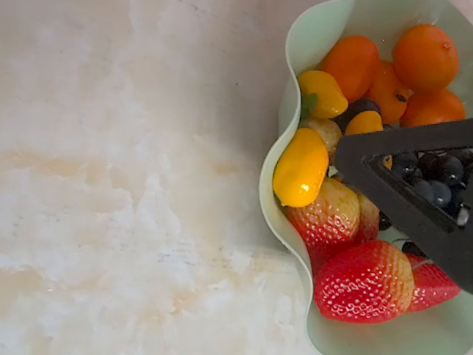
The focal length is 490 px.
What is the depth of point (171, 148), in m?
0.27
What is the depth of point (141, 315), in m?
0.26
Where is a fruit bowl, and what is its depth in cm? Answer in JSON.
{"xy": [416, 344], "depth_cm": 29.0}
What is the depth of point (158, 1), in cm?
27.5
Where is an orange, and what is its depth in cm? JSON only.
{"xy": [425, 50], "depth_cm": 31.2}
